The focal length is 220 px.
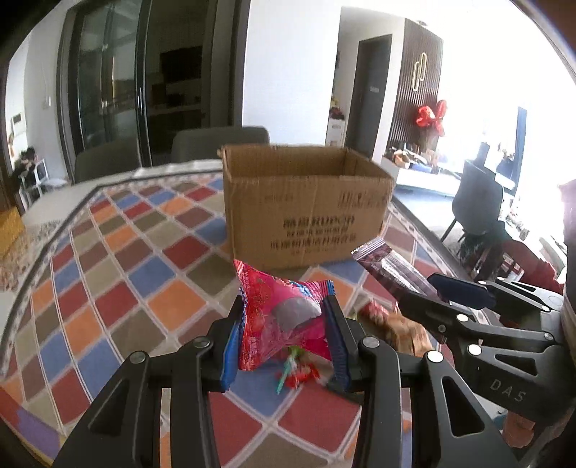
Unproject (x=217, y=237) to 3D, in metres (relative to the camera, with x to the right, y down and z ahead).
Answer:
(-0.121, -0.014, 0.387)

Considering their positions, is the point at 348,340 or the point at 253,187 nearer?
the point at 348,340

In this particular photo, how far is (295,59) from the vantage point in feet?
3.466

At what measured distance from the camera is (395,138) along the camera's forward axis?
88.40 inches

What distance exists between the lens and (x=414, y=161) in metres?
2.084

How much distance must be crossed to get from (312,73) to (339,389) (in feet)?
5.251

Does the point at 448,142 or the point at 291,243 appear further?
the point at 448,142

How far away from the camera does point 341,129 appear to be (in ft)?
10.722

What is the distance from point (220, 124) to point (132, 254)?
143.5 cm

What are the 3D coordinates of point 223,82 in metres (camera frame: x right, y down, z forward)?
(-0.432, -1.135, 1.195)

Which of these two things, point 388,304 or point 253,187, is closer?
point 253,187

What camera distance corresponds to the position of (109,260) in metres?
0.312

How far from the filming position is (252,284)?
4.12 inches

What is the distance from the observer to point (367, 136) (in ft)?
9.796

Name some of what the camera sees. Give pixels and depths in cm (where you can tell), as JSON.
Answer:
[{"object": "pink-red snack packet", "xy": [277, 313], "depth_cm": 10.0}, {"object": "wrapper", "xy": [389, 268]}, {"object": "open brown cardboard box", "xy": [306, 202], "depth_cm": 25.9}, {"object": "chequered tablecloth", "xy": [119, 274], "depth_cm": 29.4}, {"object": "black chair", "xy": [479, 202]}]

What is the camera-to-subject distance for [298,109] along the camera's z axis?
129.6cm

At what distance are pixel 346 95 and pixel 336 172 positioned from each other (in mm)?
3602

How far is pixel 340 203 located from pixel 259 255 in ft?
0.416
